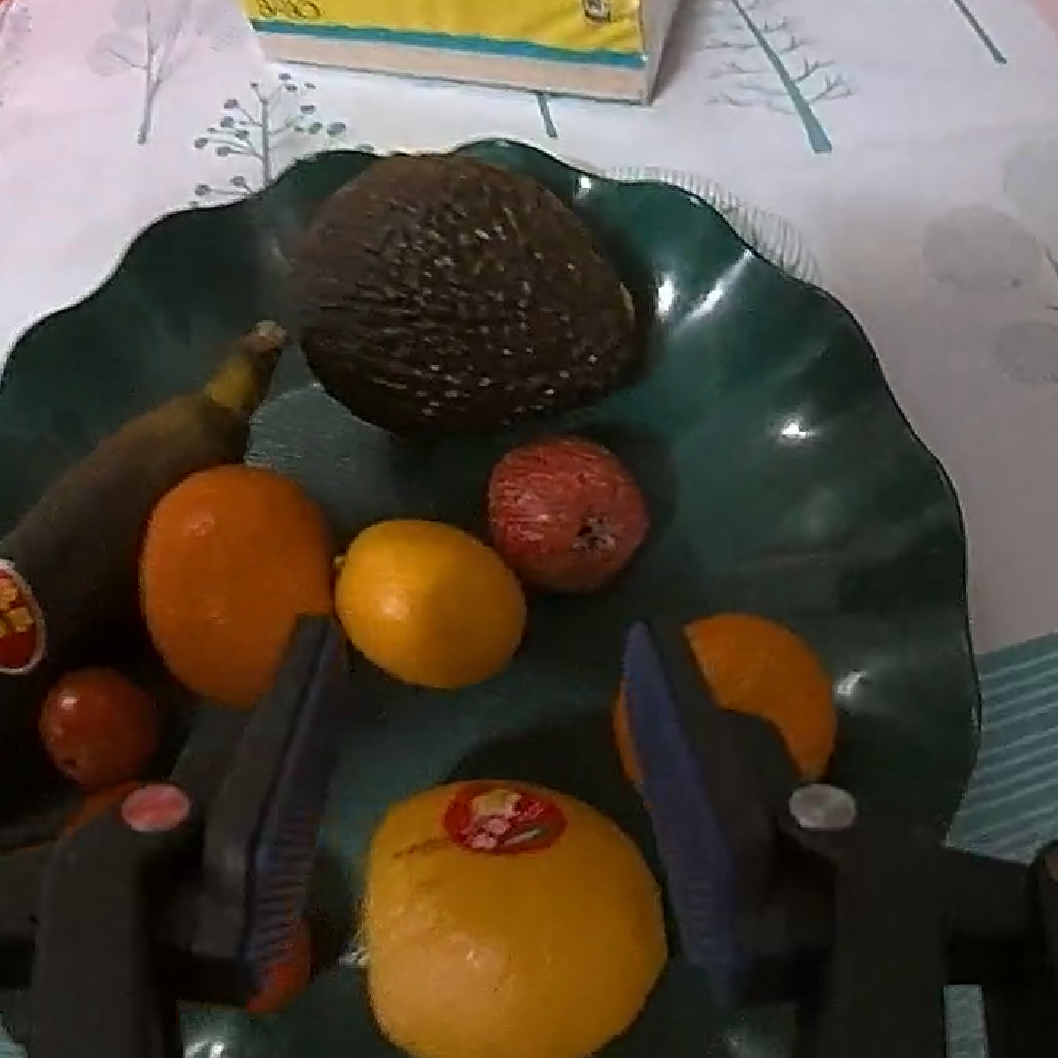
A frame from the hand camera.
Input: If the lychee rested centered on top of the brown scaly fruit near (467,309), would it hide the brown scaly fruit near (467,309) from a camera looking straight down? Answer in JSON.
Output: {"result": "no"}
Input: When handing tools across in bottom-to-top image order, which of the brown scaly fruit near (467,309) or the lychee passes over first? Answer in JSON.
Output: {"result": "the lychee"}
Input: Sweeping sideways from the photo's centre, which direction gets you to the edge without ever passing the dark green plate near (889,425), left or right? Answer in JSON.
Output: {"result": "left"}
